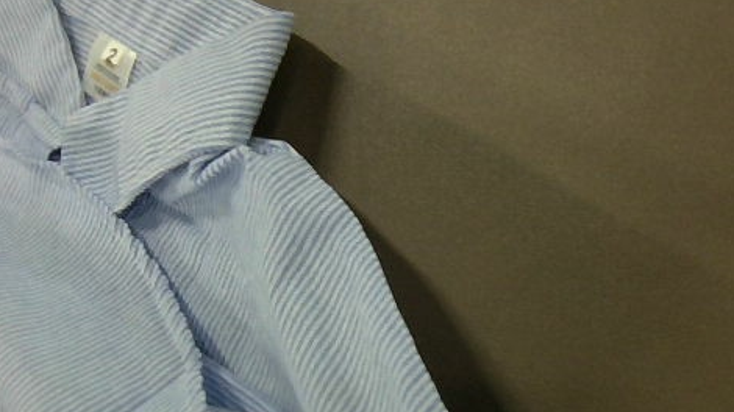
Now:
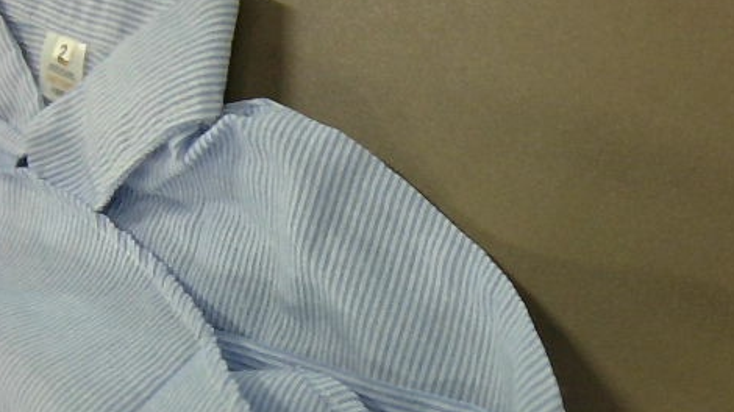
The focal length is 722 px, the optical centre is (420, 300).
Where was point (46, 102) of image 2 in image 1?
[87, 99]
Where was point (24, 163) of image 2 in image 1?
[57, 154]
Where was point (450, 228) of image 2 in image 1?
moved
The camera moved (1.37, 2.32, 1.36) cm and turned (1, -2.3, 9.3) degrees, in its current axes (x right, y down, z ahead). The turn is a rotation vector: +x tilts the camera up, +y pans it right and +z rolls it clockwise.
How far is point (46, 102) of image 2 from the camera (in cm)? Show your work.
Match in image 1: (87, 99)
Lens distortion: small
Without the rotation = (87, 99) rotated by (-1, 2.3, -9.3) degrees = (96, 169)
Parallax in y = 169 - 102 = 67 px
Pixels from centre = 169 - 300 = -131 px
Depth = (focal length * move down - pixels from centre * move ahead) / parallax = (722 * 2.32 - (-131) * 1.36) / 67 = (1675.04 - (-178.16)) / 67 = 1853.2 / 67 = 27.7 cm
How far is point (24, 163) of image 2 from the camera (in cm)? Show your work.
Match in image 1: (57, 154)
Lens distortion: small
Without the rotation = (57, 154) rotated by (-1, 2.3, -9.3) degrees = (76, 227)
Parallax in y = 227 - 163 = 64 px
Pixels from centre = 227 - 300 = -73 px
Depth = (focal length * move down - pixels from centre * move ahead) / parallax = (722 * 2.32 - (-73) * 1.36) / 64 = (1675.04 - (-99.28)) / 64 = 1774.32 / 64 = 27.7 cm
